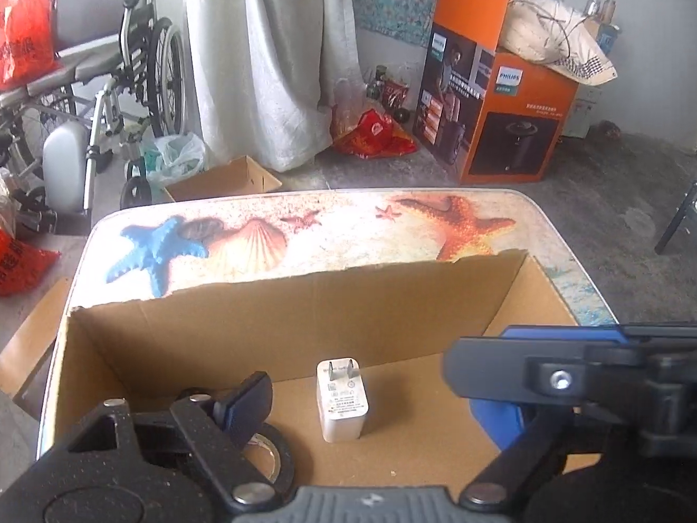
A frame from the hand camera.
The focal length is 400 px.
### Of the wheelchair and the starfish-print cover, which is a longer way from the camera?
the wheelchair

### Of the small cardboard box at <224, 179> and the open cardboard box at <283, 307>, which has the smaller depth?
the open cardboard box

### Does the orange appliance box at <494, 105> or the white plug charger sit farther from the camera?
the orange appliance box

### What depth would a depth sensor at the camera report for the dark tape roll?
25.3 centimeters

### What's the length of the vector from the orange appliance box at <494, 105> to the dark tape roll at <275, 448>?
128.1 centimeters

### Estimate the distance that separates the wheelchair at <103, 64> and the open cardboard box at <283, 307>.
108.0 centimeters

